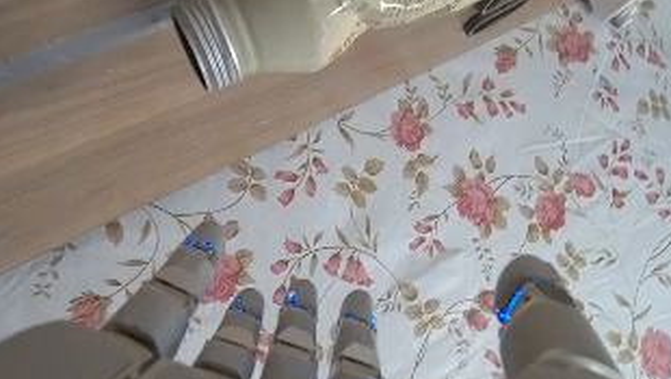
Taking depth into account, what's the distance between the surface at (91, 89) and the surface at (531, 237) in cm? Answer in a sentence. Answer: The straight-line distance between the surface at (91, 89) and the surface at (531, 237) is 53.4 cm.
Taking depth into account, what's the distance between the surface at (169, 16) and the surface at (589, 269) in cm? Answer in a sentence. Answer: The straight-line distance between the surface at (169, 16) and the surface at (589, 269) is 59.1 cm.
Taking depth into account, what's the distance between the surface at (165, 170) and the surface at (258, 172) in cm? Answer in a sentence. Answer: The straight-line distance between the surface at (165, 170) and the surface at (258, 172) is 13.0 cm.
